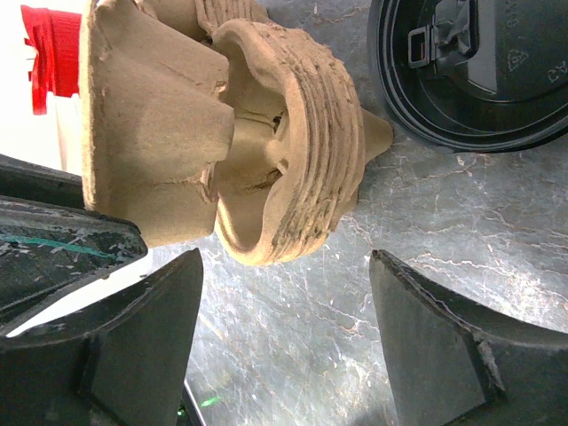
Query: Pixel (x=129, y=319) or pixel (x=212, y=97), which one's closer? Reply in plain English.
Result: Pixel (x=129, y=319) is closest.
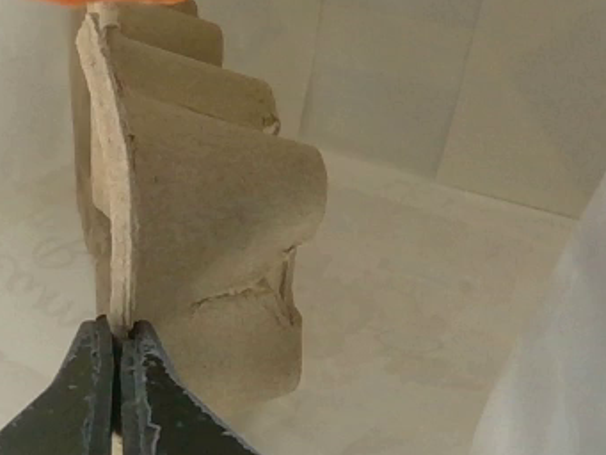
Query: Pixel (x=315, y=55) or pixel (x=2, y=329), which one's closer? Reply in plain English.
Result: Pixel (x=2, y=329) is closest.
